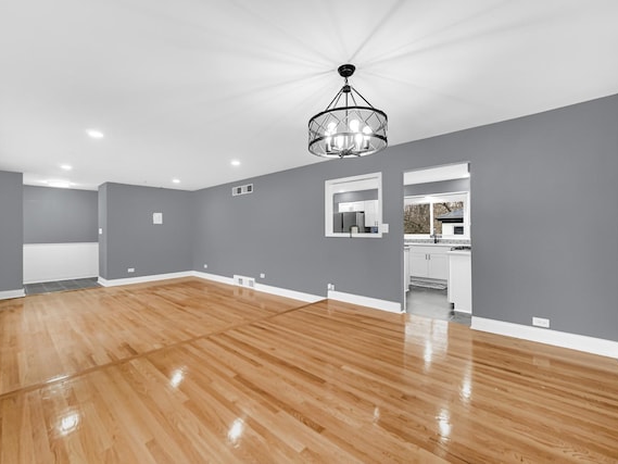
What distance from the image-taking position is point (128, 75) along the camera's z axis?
2.25 metres

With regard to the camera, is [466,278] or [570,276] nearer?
[570,276]

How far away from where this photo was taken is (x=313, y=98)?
2.70 m

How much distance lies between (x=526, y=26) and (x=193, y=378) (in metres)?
3.52

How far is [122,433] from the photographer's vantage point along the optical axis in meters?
1.70

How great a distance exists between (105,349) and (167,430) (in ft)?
6.38

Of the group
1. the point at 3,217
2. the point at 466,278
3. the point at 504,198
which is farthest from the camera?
the point at 3,217

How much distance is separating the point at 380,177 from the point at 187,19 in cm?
329

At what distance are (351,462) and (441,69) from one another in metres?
2.78

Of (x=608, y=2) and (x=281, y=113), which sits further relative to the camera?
(x=281, y=113)

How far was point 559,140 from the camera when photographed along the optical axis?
2987 mm

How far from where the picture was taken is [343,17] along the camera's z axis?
170 centimetres

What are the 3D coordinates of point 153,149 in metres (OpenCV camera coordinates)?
(-2.38, -1.26, 4.20)

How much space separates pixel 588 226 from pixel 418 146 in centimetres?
204

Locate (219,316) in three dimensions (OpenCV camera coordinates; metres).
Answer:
(-1.39, 1.32, 4.31)

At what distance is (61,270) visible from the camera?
24.3 feet

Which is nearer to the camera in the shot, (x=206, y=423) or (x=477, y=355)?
(x=206, y=423)

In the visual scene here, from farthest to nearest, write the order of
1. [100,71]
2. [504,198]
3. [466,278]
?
[466,278]
[504,198]
[100,71]

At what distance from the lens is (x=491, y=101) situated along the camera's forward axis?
9.27 ft

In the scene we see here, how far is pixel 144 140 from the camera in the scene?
12.5ft

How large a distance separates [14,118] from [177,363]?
10.6 feet

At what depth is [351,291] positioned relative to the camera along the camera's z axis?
4670 millimetres

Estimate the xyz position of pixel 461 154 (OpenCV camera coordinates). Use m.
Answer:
(1.95, -0.99, 3.63)
